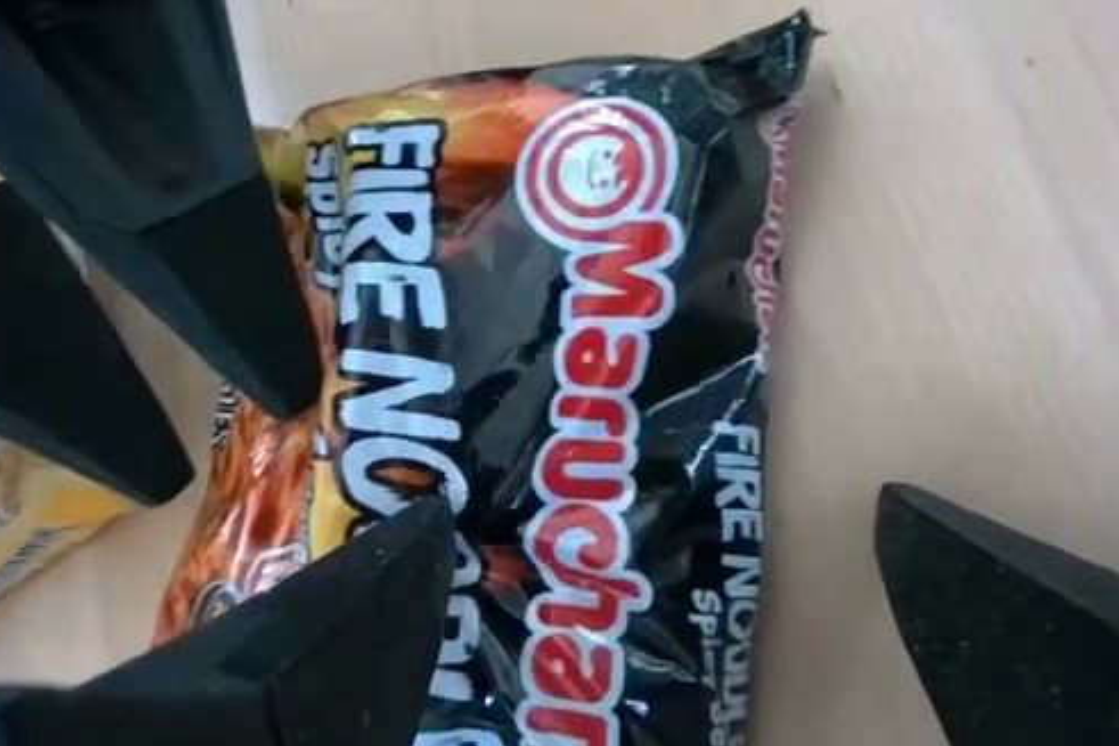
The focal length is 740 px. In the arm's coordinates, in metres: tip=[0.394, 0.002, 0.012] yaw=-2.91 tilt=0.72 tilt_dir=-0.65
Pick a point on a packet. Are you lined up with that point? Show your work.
Packet: at (591, 341)
Going straight down, the gripper lands at: (655, 534)
Gap right in the picture: about -0.001 m
Gap up in the picture: about 0.025 m
Picture right, in the arm's axes = (cos(yaw), sin(yaw)) = (cos(-2.91), sin(-2.91)) = (-0.973, -0.230)
Picture up, in the arm's axes = (-sin(yaw), cos(yaw)) = (0.230, -0.973)
Move = gap right * picture right + gap up * picture up = -0.001 * (-0.973, -0.230) + 0.025 * (0.230, -0.973) = (0.007, -0.024) m
Target = tip + move = (0.394, 0.002) + (0.007, -0.024) = (0.401, -0.022) m
Distance to move = sqrt(0.007^2 + (-0.024)^2) = 0.025 m
Lined up (within 0.02 m)? 0.025 >= 0.02, so no
